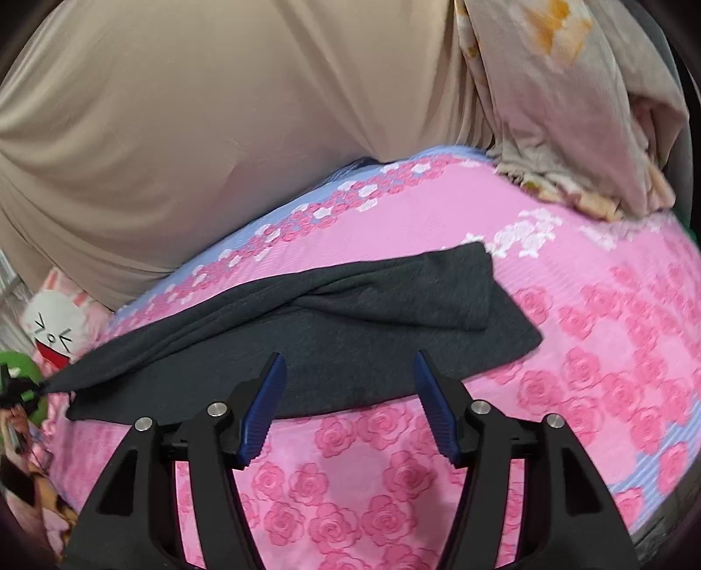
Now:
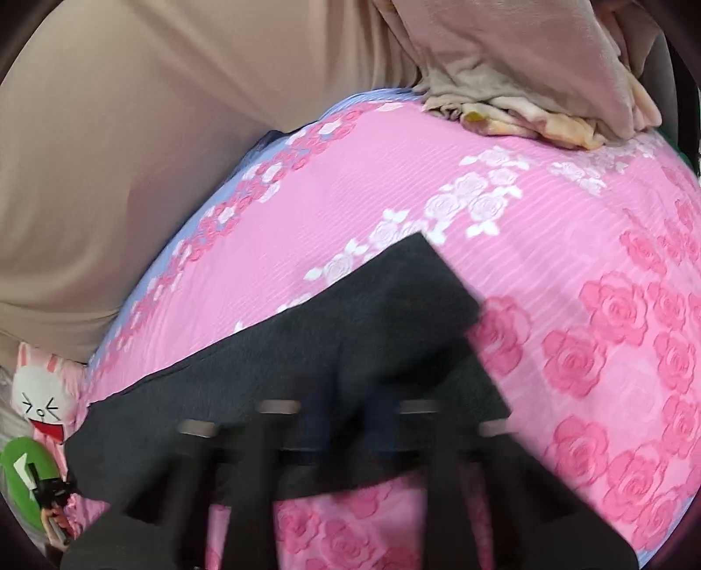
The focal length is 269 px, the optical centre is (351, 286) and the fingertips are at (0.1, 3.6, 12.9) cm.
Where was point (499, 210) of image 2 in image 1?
[540, 244]
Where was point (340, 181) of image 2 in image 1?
[430, 210]
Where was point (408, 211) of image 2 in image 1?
[482, 236]
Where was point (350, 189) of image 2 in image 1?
[438, 217]
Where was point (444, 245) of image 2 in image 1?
[505, 258]
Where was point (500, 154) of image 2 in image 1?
[545, 213]
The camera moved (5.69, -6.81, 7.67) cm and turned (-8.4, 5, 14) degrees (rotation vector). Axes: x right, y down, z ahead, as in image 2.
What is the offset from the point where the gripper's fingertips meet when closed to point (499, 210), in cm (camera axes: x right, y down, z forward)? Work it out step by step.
Same point in image 1: (540, 244)
Lens distortion: too large to triangulate
Estimated depth ≈ 14.6 cm
Right of the camera ≈ 9.3 cm
Down from the camera ≈ -4.8 cm
From the fingertips = (right, down, depth) − fingertips = (9.3, -4.8, 14.6) − (0.1, 3.6, 12.9) = (9.2, -8.4, 1.7) cm
If I closed now, would that point be between the fingertips? no
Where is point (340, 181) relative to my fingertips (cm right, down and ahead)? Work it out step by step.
Same point in image 1: (430, 210)
Lens distortion: too large to triangulate
Estimated depth ≈ 25.3 cm
Right of the camera ≈ -1.2 cm
Down from the camera ≈ -10.5 cm
From the fingertips = (right, down, depth) − fingertips = (-1.2, -10.5, 25.3) − (0.1, 3.6, 12.9) = (-1.3, -14.1, 12.4) cm
If I closed now, would that point be between the fingertips? no
